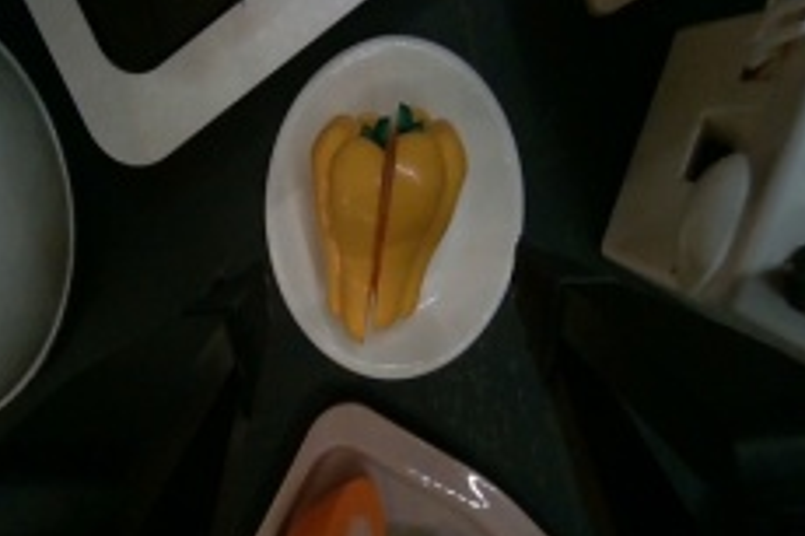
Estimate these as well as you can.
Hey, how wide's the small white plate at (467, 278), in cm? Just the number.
10.0
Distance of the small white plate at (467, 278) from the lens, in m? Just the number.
0.222
